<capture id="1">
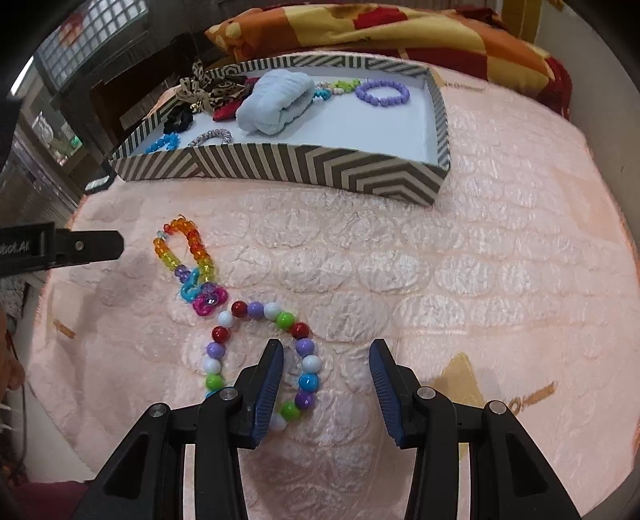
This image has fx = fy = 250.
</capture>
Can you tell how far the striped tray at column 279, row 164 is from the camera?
14.7 centimetres or so.
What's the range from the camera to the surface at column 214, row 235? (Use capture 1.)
It's roughly 15.5 centimetres from the lens.
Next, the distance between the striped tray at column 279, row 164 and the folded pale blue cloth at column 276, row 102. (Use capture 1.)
I get 7.7 centimetres.
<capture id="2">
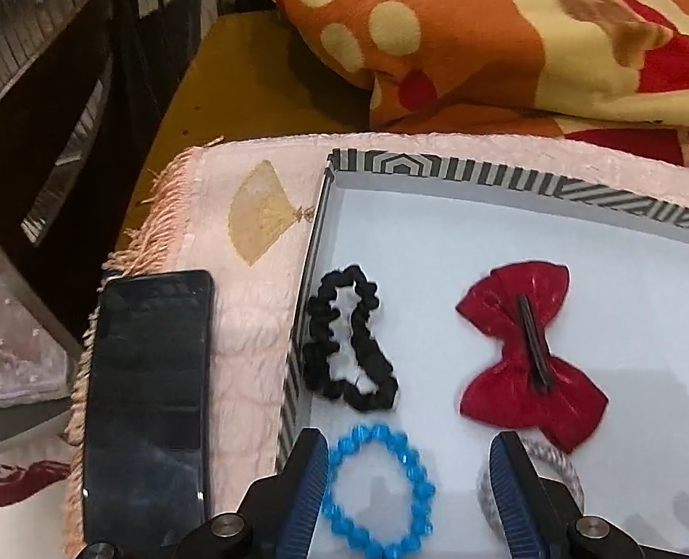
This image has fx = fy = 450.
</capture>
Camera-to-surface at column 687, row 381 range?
That's 21.4 centimetres.
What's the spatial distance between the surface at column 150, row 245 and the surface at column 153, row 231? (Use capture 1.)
Approximately 1.4 centimetres.
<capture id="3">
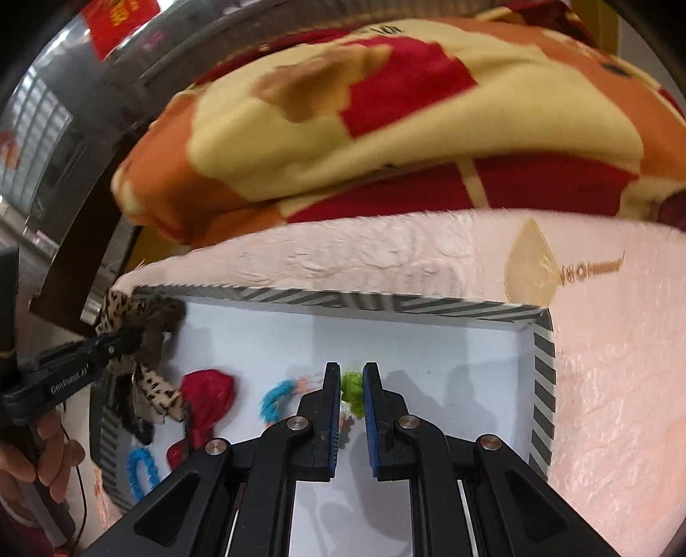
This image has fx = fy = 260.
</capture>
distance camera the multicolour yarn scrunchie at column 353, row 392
Close to 13.6 centimetres.
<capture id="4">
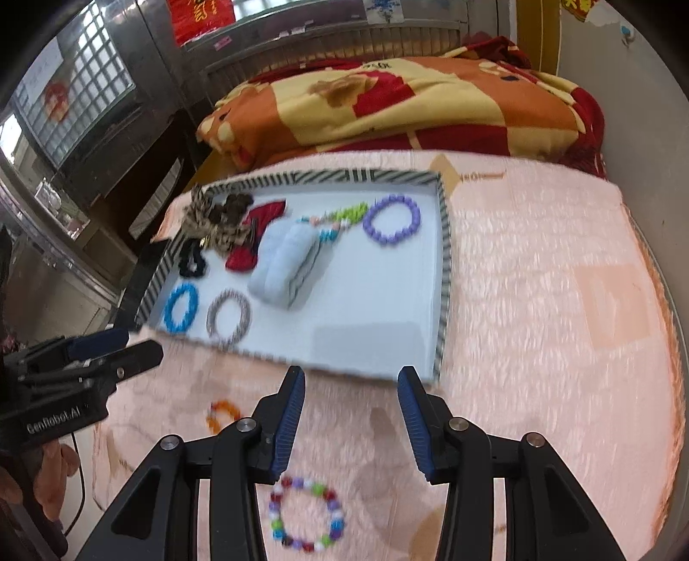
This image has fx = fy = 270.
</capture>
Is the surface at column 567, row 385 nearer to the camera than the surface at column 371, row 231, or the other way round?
The surface at column 567, row 385 is nearer.
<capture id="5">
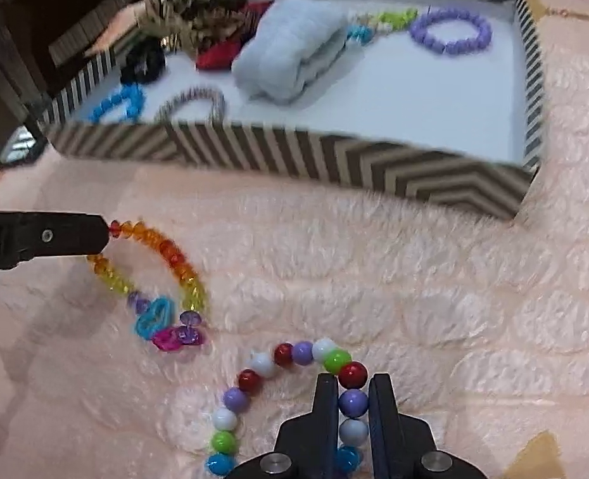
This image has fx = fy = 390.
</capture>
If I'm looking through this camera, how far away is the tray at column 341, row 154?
I'd estimate 16.7 centimetres.
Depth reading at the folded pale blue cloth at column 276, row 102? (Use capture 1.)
Maybe 16.4 centimetres.
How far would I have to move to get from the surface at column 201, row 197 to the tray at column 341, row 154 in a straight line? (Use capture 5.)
Approximately 8.2 centimetres.
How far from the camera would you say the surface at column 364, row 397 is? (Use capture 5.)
It's roughly 11.7 centimetres from the lens.
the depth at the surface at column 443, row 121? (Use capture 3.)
Maybe 11.3 centimetres.
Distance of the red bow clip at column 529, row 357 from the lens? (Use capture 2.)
Around 21.1 centimetres.
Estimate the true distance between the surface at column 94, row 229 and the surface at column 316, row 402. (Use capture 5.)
I'd say 13.1 centimetres.
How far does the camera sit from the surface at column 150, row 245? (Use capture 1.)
The camera is 15.9 centimetres from the surface at column 150, row 245.
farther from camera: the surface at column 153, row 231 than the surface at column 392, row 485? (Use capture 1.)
Yes
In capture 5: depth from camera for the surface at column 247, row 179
Looks like 20.6 centimetres.
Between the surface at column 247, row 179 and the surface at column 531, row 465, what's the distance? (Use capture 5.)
It's about 18.8 centimetres.
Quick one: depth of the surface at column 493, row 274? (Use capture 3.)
Roughly 13.9 centimetres.
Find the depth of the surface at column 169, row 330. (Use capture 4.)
I'd say 25.9 centimetres.
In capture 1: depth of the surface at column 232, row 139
The camera is 19.3 centimetres from the surface at column 232, row 139.
